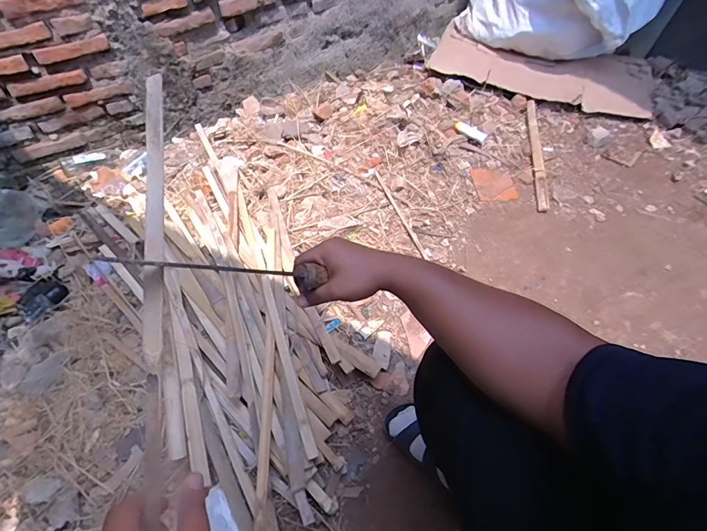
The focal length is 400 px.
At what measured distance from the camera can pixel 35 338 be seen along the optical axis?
0.970 metres

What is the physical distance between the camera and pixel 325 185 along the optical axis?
4.074 feet

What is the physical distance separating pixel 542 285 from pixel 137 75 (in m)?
1.398

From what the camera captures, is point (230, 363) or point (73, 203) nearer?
point (230, 363)

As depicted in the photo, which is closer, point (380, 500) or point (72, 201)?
point (380, 500)

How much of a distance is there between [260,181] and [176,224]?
28.7cm

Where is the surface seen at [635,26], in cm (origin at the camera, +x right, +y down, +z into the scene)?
(100.2, -85.0, 140.6)

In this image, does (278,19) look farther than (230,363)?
Yes

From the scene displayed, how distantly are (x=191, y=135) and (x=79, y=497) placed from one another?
1.160 meters

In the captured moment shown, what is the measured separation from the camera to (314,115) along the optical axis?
1501 mm

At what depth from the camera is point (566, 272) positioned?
1.070 m

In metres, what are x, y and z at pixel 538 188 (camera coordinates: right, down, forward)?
(0.591, -0.245, 1.264)

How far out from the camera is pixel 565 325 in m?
0.413

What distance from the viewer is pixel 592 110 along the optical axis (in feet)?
5.338

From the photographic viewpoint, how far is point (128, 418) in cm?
84.5

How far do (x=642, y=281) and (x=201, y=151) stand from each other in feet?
4.592

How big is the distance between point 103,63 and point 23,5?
0.685 ft

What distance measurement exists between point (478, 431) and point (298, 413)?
0.434m

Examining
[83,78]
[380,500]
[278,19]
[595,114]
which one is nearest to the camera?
[380,500]

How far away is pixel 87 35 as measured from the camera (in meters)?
1.164

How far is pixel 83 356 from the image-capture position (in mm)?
929

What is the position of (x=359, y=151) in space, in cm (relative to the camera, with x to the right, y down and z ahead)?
(2.0, -38.7, 135.1)

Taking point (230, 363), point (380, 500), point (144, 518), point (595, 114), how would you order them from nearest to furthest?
point (144, 518), point (380, 500), point (230, 363), point (595, 114)
